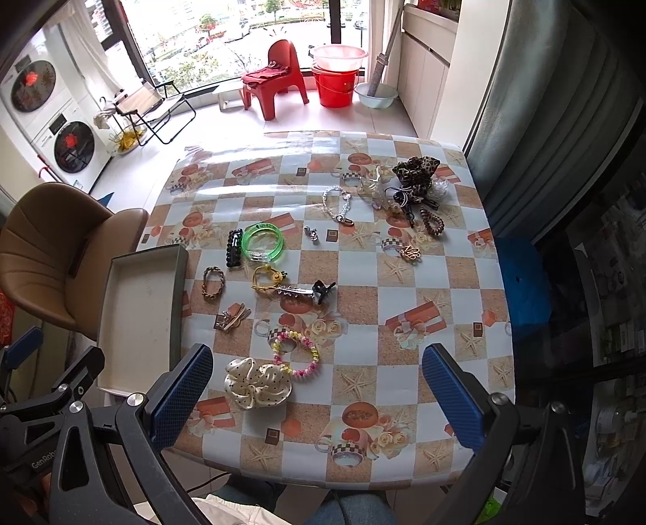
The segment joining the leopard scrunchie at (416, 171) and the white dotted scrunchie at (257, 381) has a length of 46 cm.
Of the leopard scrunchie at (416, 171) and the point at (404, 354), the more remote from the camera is the leopard scrunchie at (416, 171).
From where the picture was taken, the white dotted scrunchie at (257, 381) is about 30 cm away.
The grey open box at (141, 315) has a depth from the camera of 39 cm.
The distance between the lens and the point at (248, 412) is 32 cm.
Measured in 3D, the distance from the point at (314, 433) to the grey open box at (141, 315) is 37 cm.
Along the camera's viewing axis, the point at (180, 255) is 40 cm out.
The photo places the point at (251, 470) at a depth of 28 cm.
